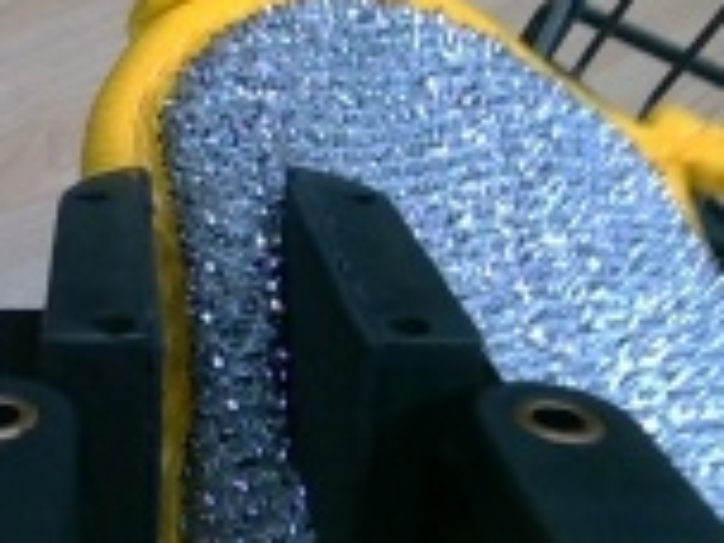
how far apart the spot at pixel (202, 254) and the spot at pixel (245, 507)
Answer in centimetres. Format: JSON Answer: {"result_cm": 2.5}
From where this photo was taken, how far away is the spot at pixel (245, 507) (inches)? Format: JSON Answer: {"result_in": 3.7}
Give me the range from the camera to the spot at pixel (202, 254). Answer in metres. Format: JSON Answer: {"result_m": 0.104}
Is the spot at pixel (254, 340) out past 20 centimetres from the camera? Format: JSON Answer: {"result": false}
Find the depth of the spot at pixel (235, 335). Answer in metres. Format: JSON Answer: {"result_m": 0.099}
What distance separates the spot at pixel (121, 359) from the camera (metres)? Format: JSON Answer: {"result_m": 0.075}
